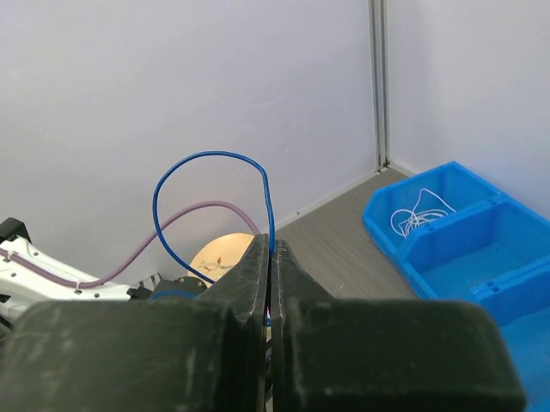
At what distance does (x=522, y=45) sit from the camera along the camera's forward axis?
1.868 ft

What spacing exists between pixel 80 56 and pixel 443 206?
0.811 meters

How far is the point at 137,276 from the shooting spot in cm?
82.8

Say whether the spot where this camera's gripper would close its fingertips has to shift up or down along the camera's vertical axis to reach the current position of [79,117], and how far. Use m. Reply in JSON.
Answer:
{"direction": "up", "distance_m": 0.180}

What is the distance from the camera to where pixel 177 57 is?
64.1 cm

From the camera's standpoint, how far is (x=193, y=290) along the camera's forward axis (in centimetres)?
35.7

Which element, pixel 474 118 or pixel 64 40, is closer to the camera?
pixel 64 40

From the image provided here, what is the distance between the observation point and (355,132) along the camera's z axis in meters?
0.940

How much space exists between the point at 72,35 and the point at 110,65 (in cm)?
6.8

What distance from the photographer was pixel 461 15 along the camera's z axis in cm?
63.5

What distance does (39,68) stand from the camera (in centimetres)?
55.3

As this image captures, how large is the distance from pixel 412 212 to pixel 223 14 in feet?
1.937

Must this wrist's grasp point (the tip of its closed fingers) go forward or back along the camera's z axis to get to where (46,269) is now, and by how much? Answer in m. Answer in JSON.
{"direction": "forward", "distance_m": 0.269}

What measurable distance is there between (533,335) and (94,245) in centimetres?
85.0

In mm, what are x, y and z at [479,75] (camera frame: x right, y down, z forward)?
(402, -258, 661)

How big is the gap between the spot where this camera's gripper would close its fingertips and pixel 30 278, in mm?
401

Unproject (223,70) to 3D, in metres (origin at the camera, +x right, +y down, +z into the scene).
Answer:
(-0.110, -0.279, 0.694)

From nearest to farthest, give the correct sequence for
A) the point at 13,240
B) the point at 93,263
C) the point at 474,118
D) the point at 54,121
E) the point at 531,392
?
the point at 13,240, the point at 531,392, the point at 54,121, the point at 474,118, the point at 93,263

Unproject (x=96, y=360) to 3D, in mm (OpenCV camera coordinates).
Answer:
(-17, 14, 31)

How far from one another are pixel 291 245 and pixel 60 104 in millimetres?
554

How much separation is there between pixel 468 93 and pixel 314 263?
488 millimetres

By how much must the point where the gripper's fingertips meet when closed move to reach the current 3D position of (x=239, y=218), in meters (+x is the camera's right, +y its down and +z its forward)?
(-0.095, 0.016, 0.741)

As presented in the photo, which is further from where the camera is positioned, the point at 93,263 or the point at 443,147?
the point at 443,147

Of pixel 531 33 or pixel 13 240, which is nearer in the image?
pixel 13 240

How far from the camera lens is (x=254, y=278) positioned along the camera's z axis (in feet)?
0.310

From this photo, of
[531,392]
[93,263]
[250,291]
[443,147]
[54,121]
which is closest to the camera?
[250,291]

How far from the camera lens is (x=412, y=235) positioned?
0.622 m
